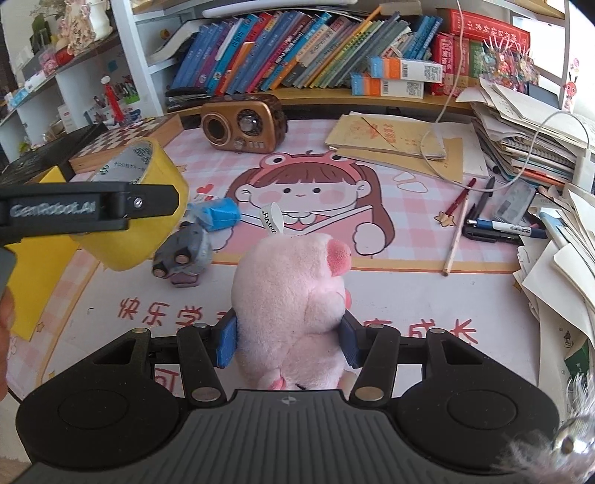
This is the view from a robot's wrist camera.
- closer one? the toy car seen at (182, 253) / pixel (86, 281)
= toy car seen at (182, 253)
- Not the pixel distance, the real one: how far is the wrapper seen at (219, 214) from pixel (415, 412)? Give it in metres. Leave out the unit.
= 0.272
- From the camera, how far is the pink plush pig seen at (294, 298)? Give it in metres. Leave out the unit.
= 0.121
- What distance is pixel (415, 412) from the camera at? Give it in metres. Leave out the unit.
= 0.047
